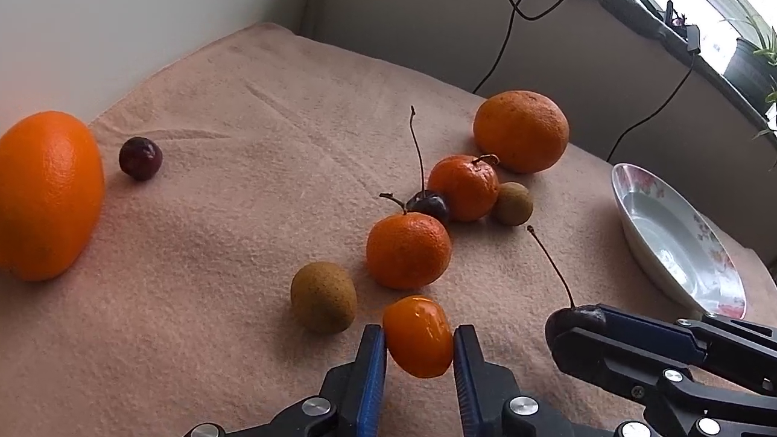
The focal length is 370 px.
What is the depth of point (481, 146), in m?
0.267
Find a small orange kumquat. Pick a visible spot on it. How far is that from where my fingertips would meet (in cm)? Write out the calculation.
Where the fingertips would meet: pixel (419, 337), depth: about 13.1 cm
Small orange kumquat: pixel (418, 336), depth: about 11.5 cm
Forward = object depth - fingertip depth = 11.5 - 13.1 = -1.6 cm
Right of the fingertips: about 0.0 cm
Down from the fingertips: about -0.4 cm
Distance = sqrt(forward^2 + right^2 + down^2) = sqrt((-1.6)^2 + 0.0^2 + (-0.4)^2) = 1.6 cm
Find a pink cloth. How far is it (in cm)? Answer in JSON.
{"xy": [186, 214], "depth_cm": 14.6}
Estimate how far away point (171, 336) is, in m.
0.109
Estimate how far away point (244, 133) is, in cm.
19.7
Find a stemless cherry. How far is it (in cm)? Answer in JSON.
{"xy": [139, 158], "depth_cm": 13.9}
